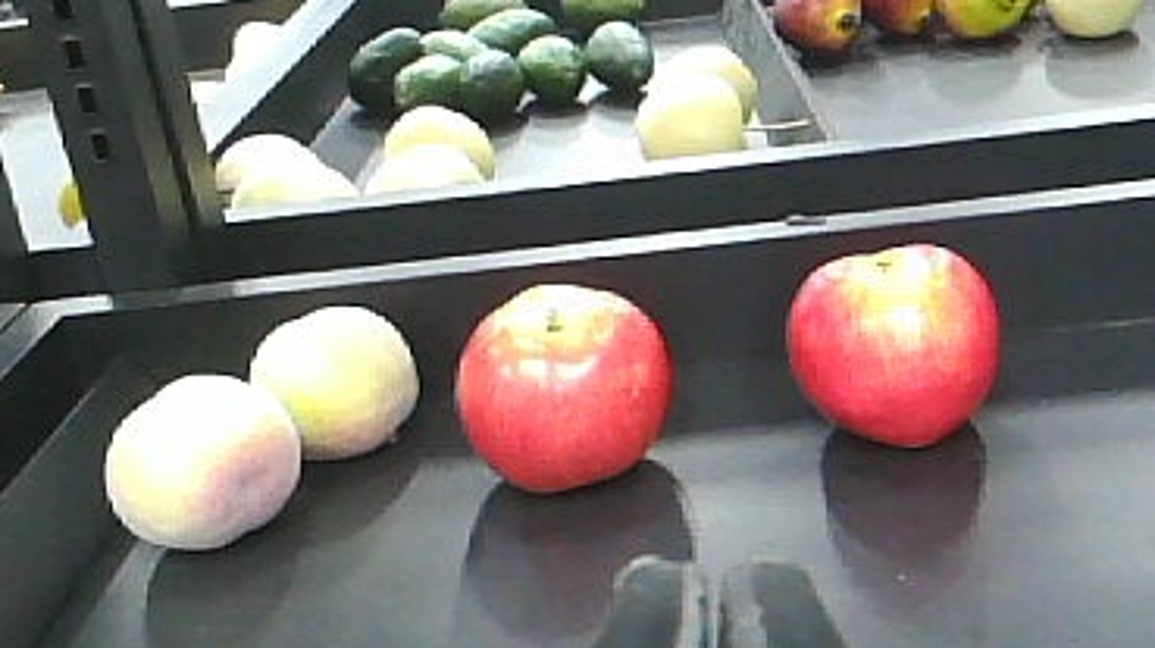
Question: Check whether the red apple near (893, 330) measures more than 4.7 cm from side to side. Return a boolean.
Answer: True

